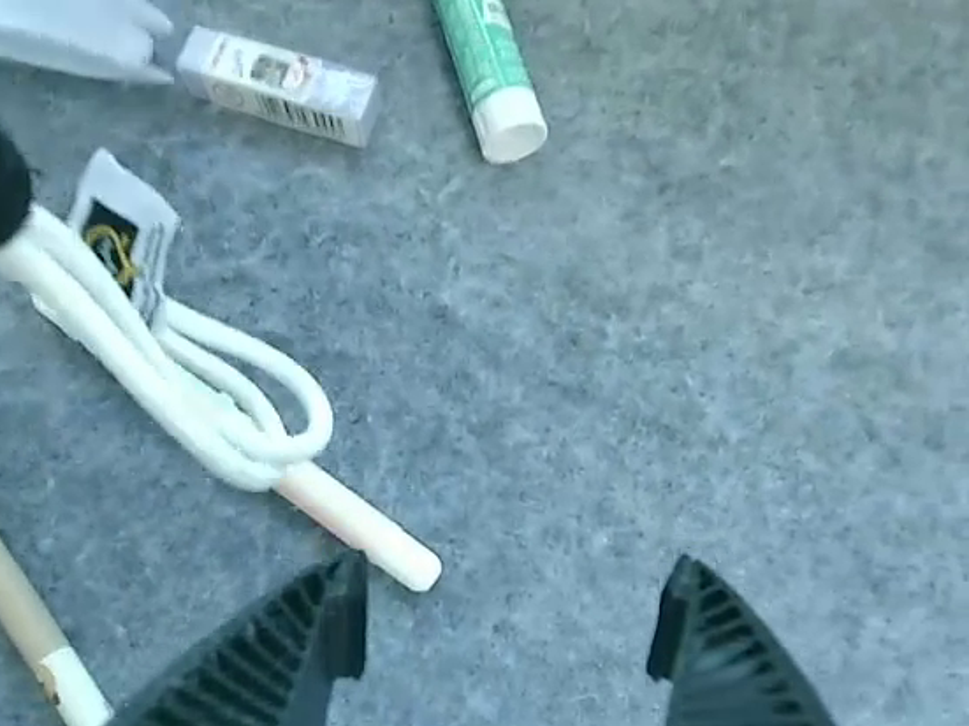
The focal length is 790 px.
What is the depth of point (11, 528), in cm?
22.2
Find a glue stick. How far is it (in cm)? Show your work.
Position in the image: (484, 69)
Opposite edges: (461, 85), (522, 64)
Size in pixels = sqrt((522 - 461)**2 + (85 - 64)**2) = 65 px
Real size ~ 1.9 cm
Depth = focal length * real size / size in pixels = 790 * 1.9 / 65 = 23.1 cm
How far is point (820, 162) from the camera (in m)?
0.238
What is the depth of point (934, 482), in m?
0.216
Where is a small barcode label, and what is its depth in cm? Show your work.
Position in the image: (275, 85)
Opposite edges: (178, 54), (373, 114)
Size in pixels = sqrt((373 - 178)**2 + (114 - 54)**2) = 204 px
Real size ~ 6.2 cm
Depth = focal length * real size / size in pixels = 790 * 6.2 / 204 = 24.0 cm
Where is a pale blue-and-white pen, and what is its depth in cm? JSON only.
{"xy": [364, 529], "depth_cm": 20.8}
